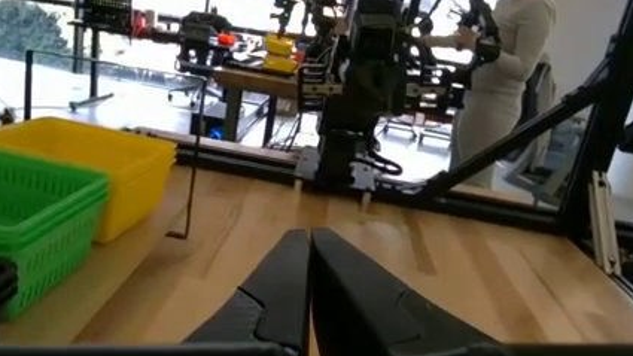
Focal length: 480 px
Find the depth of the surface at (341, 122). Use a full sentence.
Looking through the camera, the surface at (341, 122) is about 74.8 cm away.
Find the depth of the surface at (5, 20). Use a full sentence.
Looking through the camera, the surface at (5, 20) is about 349.3 cm away.
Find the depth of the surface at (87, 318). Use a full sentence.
Looking through the camera, the surface at (87, 318) is about 30.9 cm away.
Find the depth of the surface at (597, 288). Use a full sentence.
Looking through the camera, the surface at (597, 288) is about 61.2 cm away.
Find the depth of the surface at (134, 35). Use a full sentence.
Looking through the camera, the surface at (134, 35) is about 337.7 cm away.
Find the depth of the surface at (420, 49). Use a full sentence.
Looking through the camera, the surface at (420, 49) is about 60.7 cm away.
